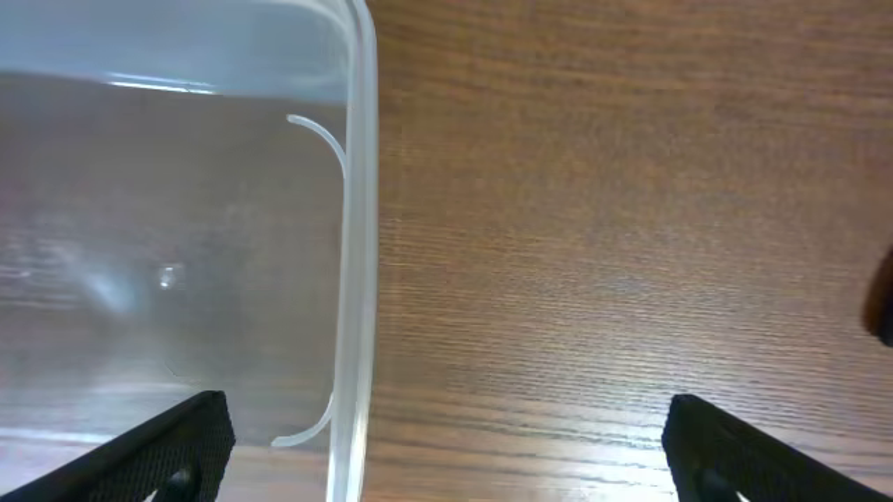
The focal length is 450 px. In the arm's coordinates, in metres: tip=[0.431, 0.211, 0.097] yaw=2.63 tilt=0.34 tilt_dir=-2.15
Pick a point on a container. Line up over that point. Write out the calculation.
Container: at (190, 105)
Going straight down, the gripper lands at: (437, 307)
Error right in the image ≈ -0.106 m
Error up in the image ≈ 0.086 m
Image right, in the arm's axes = (cos(yaw), sin(yaw)) = (cos(2.63), sin(2.63)) = (-0.872, 0.490)
Image up, in the arm's axes = (-sin(yaw), cos(yaw)) = (-0.490, -0.872)
Move = error right * image right + error up * image up = -0.106 * (-0.872, 0.490) + 0.086 * (-0.490, -0.872) = (0.050, -0.127) m
Goal = tip + move = (0.431, 0.211) + (0.050, -0.127) = (0.481, 0.084) m
Length of the move = sqrt(0.050^2 + (-0.127)^2) = 0.136 m
Lined up before the move (within 0.02 m)? 0.136 >= 0.02, so no
